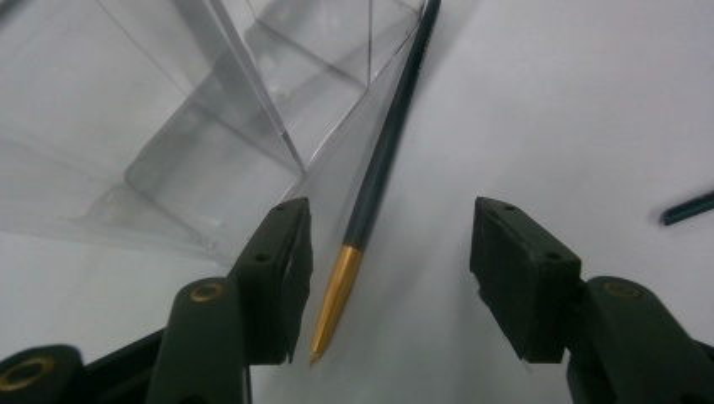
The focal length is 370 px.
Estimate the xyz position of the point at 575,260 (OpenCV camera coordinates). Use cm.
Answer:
(4.0, 1.1, 6.7)

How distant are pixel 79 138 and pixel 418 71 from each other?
0.13m

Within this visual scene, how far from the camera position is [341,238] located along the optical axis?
0.426 feet

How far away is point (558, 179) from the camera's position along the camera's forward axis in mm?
134

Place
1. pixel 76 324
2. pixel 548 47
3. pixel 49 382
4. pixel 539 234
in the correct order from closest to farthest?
pixel 49 382
pixel 539 234
pixel 76 324
pixel 548 47

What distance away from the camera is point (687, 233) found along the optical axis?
0.424 feet

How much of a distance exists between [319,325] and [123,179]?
0.297 ft

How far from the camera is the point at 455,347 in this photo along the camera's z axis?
0.398ft

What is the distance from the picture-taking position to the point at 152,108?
0.463 feet

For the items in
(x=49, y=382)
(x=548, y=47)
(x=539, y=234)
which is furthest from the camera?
(x=548, y=47)

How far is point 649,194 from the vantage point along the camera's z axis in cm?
13.2

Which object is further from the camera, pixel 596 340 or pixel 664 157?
pixel 664 157

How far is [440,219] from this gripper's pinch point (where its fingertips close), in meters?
0.03

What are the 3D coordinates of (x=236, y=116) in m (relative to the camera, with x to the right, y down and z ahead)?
(-0.046, -0.033, 0.140)

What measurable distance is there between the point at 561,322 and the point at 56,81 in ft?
0.62

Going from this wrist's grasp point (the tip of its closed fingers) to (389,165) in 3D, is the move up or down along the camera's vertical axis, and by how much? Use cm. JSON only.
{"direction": "up", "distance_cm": 2.1}

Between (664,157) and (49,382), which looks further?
(664,157)

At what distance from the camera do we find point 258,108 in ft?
0.46

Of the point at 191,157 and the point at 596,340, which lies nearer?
the point at 596,340

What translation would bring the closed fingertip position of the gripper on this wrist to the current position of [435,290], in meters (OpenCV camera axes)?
(0.017, 0.023, 0.012)

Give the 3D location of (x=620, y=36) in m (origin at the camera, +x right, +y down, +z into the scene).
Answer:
(0.107, -0.067, 0.147)

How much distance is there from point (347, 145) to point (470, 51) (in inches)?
2.50

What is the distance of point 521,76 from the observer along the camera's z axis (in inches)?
5.64

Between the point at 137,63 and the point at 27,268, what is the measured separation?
8.6 cm

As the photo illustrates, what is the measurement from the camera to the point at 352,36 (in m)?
0.15

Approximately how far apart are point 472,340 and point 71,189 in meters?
0.15

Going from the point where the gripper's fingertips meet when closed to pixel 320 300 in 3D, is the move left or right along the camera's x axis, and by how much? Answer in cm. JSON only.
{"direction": "left", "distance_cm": 2.2}
